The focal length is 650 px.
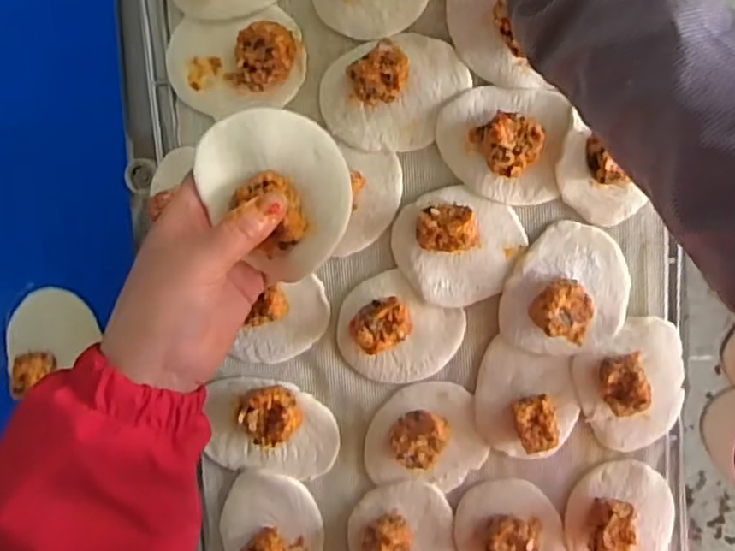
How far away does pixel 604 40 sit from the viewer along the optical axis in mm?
336

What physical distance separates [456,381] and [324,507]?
0.158 metres

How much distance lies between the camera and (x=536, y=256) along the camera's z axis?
0.497 metres

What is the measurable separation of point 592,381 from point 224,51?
38.5 cm

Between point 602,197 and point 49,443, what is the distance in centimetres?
39.8

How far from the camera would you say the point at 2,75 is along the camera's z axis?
59.9 cm

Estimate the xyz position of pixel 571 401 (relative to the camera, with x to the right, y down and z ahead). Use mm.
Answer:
(165, 102, 511)

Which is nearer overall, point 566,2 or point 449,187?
point 566,2

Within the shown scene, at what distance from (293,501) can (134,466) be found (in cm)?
24.3

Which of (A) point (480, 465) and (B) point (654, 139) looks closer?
(B) point (654, 139)

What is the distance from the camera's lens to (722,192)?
0.984 ft

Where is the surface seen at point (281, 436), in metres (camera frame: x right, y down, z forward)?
(-0.067, 0.128, 0.519)

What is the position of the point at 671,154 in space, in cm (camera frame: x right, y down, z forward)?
(15.5, -6.2, 32.0)

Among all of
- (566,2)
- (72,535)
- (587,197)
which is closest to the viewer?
(72,535)

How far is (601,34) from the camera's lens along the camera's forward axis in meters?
0.338

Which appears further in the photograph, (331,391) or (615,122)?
(331,391)

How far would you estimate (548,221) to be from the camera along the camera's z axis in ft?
1.616

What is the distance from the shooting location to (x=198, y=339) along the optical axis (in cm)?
35.6

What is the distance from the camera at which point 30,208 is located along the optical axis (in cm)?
66.0

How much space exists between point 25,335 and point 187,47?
0.300 metres

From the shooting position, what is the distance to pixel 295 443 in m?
0.539

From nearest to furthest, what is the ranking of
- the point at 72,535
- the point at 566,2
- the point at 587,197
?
the point at 72,535 → the point at 566,2 → the point at 587,197

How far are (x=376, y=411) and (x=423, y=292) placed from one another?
0.108 meters
